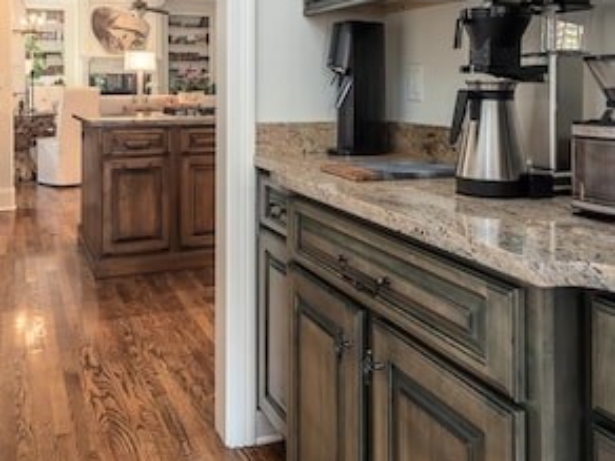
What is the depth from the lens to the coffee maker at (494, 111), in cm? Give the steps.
Edge pixels: (492, 1), (502, 197)
Actual span parallel to the image plane ~ 39.7 cm
Span in pixels = sqrt((502 - 492)**2 + (197 - 1)**2) = 196 px
Focal length ~ 710 px
Distance = focal length * actual span / span in pixels = 710 * 39.7 / 196 = 143.8 cm
